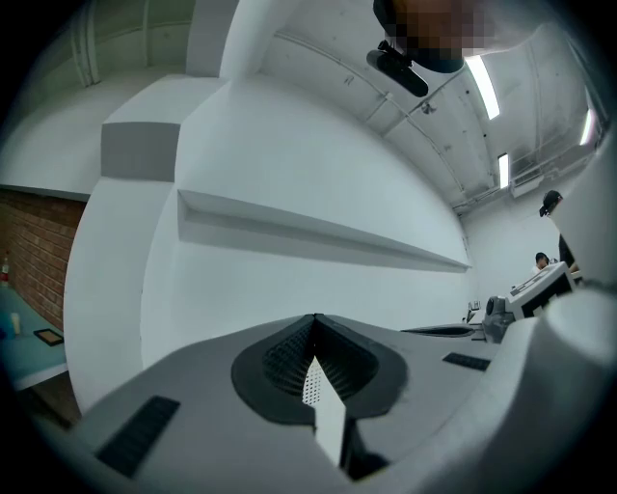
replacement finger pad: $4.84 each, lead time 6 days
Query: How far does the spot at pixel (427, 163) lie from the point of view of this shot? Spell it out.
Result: one hundred eighty-four centimetres
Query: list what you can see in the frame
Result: Black gripper jaws, white walls with a recessed ledge, a brick wall, a teal tabletop, ceiling lights, and people in dark caps.
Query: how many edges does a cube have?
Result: 12 edges
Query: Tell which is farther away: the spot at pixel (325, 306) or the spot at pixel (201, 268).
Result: the spot at pixel (325, 306)
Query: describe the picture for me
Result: A fisheye view past black gripper jaws shows a white-walled room with a long recess in the wall, a brick section and teal table at left, and people and equipment at right.
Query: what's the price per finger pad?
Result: $4.84 each
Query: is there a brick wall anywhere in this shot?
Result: Yes, there's a brick wall at the left side.
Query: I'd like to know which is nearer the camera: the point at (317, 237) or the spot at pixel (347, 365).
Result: the spot at pixel (347, 365)
